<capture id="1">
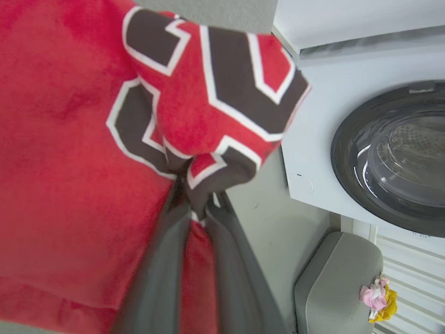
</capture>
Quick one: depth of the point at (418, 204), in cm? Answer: Approx. 71.8 cm
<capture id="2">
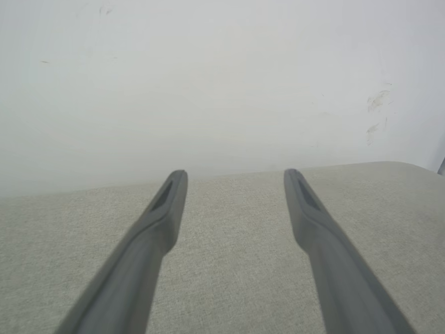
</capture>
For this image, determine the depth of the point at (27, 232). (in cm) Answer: Approx. 28.9 cm
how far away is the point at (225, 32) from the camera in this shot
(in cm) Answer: Approx. 50.0 cm
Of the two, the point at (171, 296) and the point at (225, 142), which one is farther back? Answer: The point at (225, 142)
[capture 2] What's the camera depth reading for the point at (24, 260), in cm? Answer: Approx. 25.1 cm
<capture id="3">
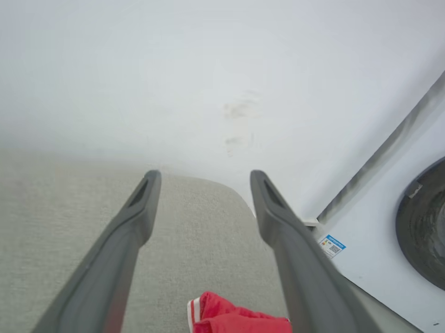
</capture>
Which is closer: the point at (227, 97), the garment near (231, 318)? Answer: The garment near (231, 318)
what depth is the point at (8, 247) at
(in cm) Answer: Approx. 23.1 cm
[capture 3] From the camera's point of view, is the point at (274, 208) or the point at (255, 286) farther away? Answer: The point at (255, 286)
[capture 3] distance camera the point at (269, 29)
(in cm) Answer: Approx. 48.6 cm
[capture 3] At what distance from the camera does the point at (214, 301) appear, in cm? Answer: Approx. 24.7 cm
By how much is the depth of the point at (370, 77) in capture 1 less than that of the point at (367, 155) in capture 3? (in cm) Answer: 17.9 cm
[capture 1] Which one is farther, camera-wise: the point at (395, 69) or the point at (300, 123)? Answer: The point at (300, 123)
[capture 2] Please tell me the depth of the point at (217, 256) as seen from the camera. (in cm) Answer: Approx. 26.3 cm
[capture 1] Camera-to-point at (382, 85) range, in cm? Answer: Approx. 60.9 cm
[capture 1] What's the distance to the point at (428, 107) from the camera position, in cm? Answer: Approx. 57.6 cm
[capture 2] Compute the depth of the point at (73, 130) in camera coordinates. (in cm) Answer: Approx. 51.2 cm
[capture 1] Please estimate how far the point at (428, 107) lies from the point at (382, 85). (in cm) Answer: Approx. 11.3 cm
